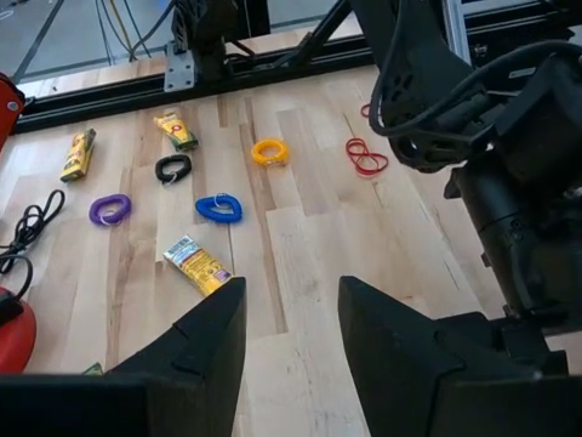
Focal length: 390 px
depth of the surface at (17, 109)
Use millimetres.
257 millimetres

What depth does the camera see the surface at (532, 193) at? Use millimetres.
267 millimetres

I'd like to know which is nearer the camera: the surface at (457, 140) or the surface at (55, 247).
the surface at (457, 140)

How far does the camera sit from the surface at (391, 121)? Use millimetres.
321 millimetres

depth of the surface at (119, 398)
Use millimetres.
33 millimetres

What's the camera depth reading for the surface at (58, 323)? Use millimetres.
386 millimetres

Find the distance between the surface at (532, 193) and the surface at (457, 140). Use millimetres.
58 millimetres

